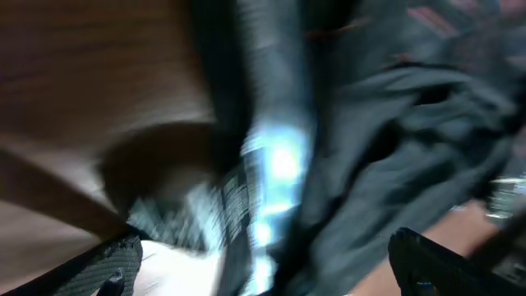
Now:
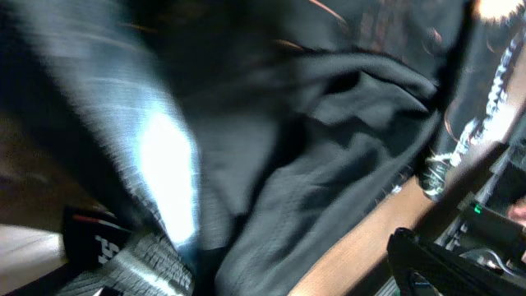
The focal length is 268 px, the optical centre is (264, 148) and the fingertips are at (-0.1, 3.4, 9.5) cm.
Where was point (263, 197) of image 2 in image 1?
[357, 185]
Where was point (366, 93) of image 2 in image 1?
[450, 107]
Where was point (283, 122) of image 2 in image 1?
[383, 122]
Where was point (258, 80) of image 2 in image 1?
[372, 85]
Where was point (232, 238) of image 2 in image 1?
[326, 217]
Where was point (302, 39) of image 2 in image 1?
[412, 54]
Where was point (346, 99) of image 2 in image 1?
[434, 110]
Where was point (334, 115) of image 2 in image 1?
[422, 122]
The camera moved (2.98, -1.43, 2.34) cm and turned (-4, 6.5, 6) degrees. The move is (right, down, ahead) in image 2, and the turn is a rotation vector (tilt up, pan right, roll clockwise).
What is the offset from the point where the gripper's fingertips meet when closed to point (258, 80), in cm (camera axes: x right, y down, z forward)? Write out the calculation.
Same point in image 1: (372, 85)
Lens distortion: small
With the camera's turn undone = (372, 85) rotated by (4, -6.5, -6) degrees = (332, 58)
Parallax in x = 332 - 258 = 74 px
Pixels from centre = 332 - 264 = 68 px
Depth = (focal length · move right - pixels from centre · move ahead) / parallax = (268 · 2.98 - 68 · 2.34) / 74 = (798.64 - 159.12) / 74 = 639.52 / 74 = 8.6 cm
Right of the camera = (x - centre x) · depth / focal length = (258 - 264) · 8.6 / 268 = -0.2 cm
Down from the camera = (y - centre y) · depth / focal length = (80 - 148) · 8.6 / 268 = -2.2 cm
From the fingertips = (right, down, depth) - fingertips = (-0.2, -2.2, 8.6) - (-0.1, 3.4, 9.5) = (-0.1, -5.6, -0.9) cm
Would the fingertips close on that exact spot? no
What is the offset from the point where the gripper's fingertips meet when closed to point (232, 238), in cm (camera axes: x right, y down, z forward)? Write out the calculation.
Same point in image 1: (326, 217)
Lens distortion: small
With the camera's turn undone = (326, 217) rotated by (4, -6.5, -6) degrees = (300, 191)
Parallax in x = 300 - 232 = 68 px
Pixels from centre = 300 - 264 = 36 px
Depth = (focal length · move right - pixels from centre · move ahead) / parallax = (268 · 2.98 - 36 · 2.34) / 68 = (798.64 - 84.24) / 68 = 714.4 / 68 = 10.5 cm
Right of the camera = (x - centre x) · depth / focal length = (232 - 264) · 10.5 / 268 = -1.3 cm
Down from the camera = (y - centre y) · depth / focal length = (238 - 148) · 10.5 / 268 = 3.5 cm
From the fingertips = (right, down, depth) - fingertips = (-1.3, 3.5, 10.5) - (-0.1, 3.4, 9.5) = (-1.2, 0.1, 1.0) cm
Would the fingertips close on that exact spot? maybe
